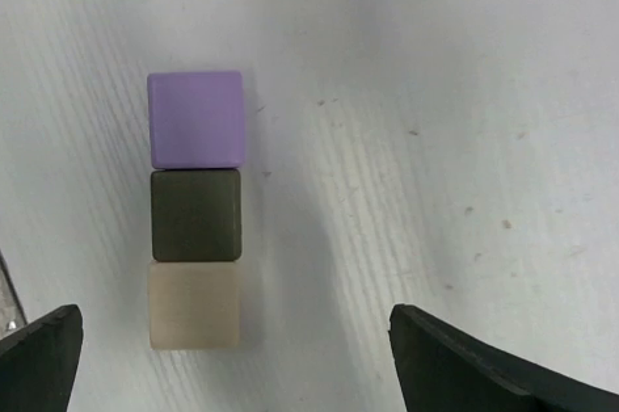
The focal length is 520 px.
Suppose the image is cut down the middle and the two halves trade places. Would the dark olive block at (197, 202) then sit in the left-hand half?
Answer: no
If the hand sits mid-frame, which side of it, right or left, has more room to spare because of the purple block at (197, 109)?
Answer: right
